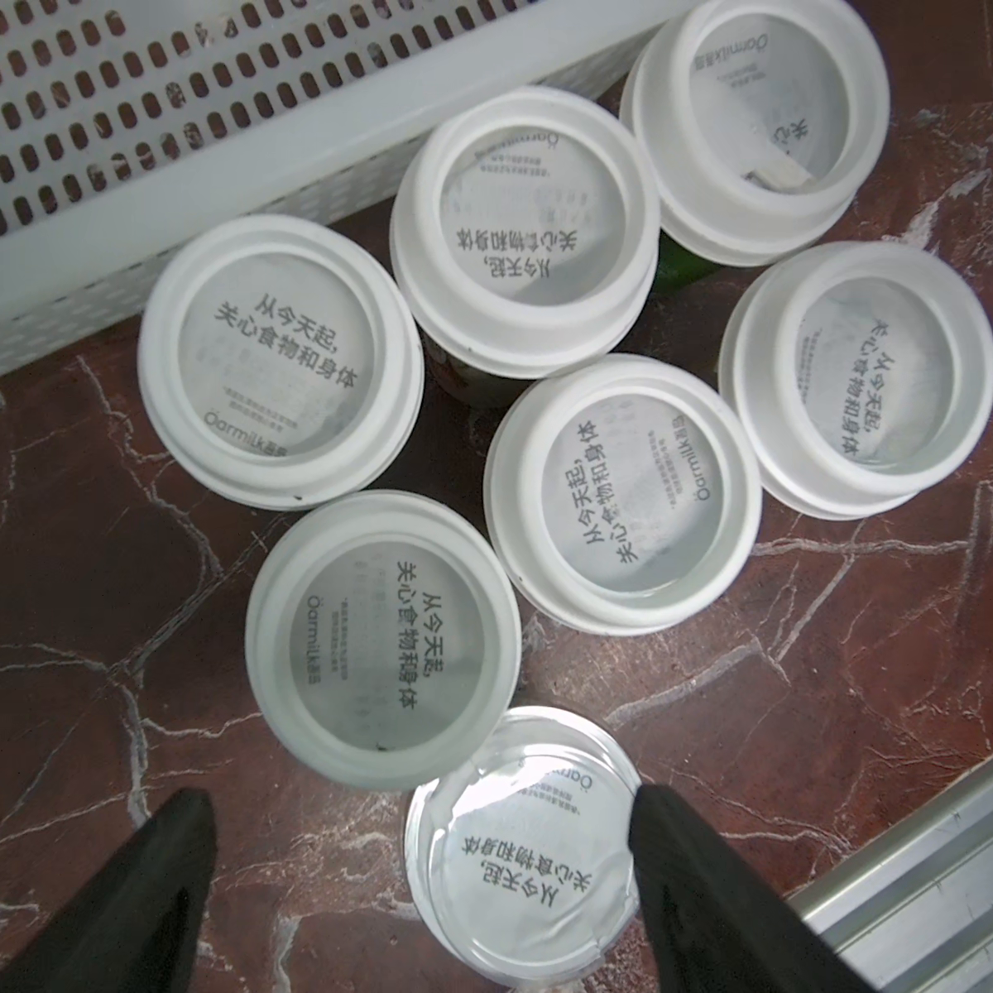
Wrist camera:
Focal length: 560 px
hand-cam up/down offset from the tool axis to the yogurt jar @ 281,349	2.1 in up
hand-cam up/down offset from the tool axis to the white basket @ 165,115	4.4 in up
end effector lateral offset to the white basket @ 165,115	3.8 in to the left
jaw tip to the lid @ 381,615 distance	2.2 in
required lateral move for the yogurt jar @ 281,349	left
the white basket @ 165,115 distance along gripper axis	7.3 in
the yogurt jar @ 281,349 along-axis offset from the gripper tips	3.4 in
